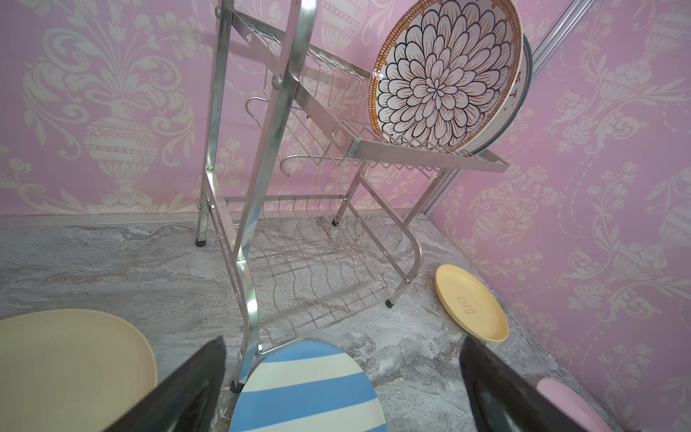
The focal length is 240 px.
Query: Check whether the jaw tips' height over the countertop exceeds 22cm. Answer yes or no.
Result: yes
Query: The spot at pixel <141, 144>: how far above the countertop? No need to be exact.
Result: roughly 12cm
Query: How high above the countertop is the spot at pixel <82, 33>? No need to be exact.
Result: roughly 24cm
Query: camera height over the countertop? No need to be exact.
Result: roughly 37cm
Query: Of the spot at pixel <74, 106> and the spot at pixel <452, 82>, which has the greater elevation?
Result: the spot at pixel <452, 82>
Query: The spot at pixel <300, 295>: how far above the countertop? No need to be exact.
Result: roughly 0cm
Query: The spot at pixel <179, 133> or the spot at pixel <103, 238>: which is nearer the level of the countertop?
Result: the spot at pixel <103, 238>
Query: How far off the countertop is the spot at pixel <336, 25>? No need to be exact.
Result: roughly 37cm
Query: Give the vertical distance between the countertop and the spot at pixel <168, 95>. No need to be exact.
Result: roughly 20cm
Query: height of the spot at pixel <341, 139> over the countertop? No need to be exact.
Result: roughly 32cm
